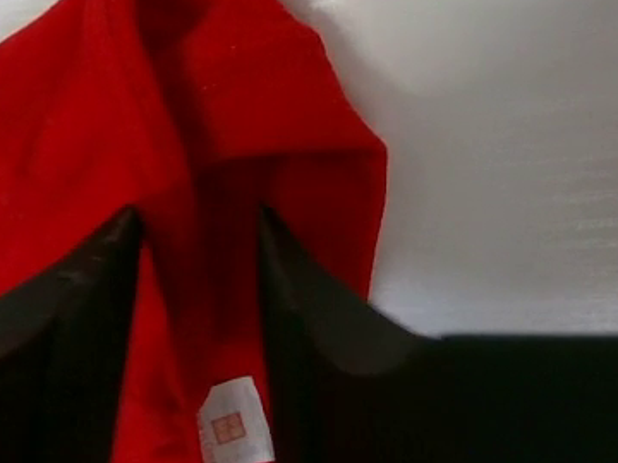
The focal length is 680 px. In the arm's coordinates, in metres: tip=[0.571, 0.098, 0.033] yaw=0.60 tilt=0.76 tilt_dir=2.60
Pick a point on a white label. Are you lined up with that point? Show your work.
White label: at (236, 431)
Where the gripper would land if lowered straight down: (196, 220)
Error right in the image ≈ 0.009 m
Error up in the image ≈ -0.050 m
Image right, in the arm's axes = (cos(yaw), sin(yaw)) = (cos(0.60), sin(0.60)) = (0.825, 0.565)
Image up, in the arm's axes = (-sin(yaw), cos(yaw)) = (-0.565, 0.825)
Move = error right · image right + error up · image up = 0.009 · (0.825, 0.565) + (-0.050) · (-0.565, 0.825) = (0.036, -0.036) m
Goal = tip + move = (0.571, 0.098) + (0.036, -0.036) = (0.607, 0.062) m
Distance to move = √(0.036² + (-0.036)²) = 0.051 m
Lined up (within 0.02 m)? 0.051 ≥ 0.02, so no
